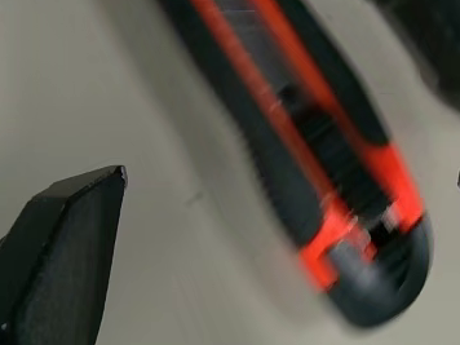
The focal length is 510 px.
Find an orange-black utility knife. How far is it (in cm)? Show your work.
Pixel: (336, 181)
Edges: (219, 99), (329, 37)
Size in pixels = sqrt((329 - 219)**2 + (99 - 37)**2) = 126 px
Physical size ~ 2.7 cm
Depth = focal length * physical size / size in pixels = 510 * 2.7 / 126 = 10.9 cm
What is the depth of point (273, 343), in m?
0.120
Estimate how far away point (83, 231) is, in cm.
7.8
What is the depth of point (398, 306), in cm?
11.1
